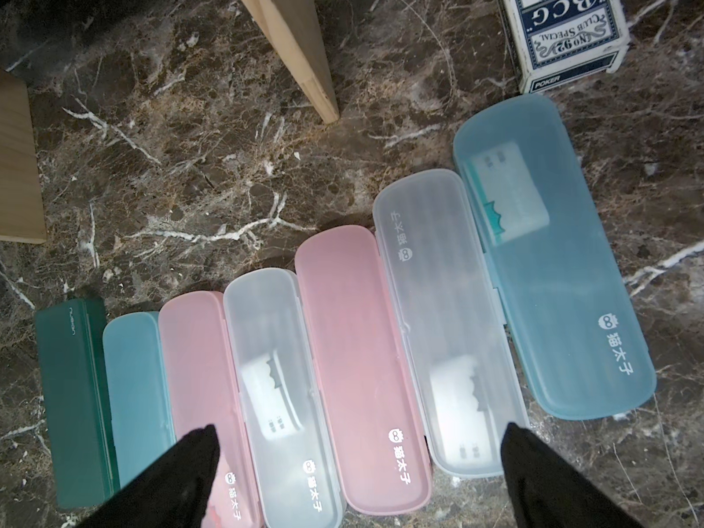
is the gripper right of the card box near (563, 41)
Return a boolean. false
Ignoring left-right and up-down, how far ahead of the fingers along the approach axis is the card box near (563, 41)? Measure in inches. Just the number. 7.7
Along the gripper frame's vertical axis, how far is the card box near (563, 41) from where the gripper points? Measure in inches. up 5.2
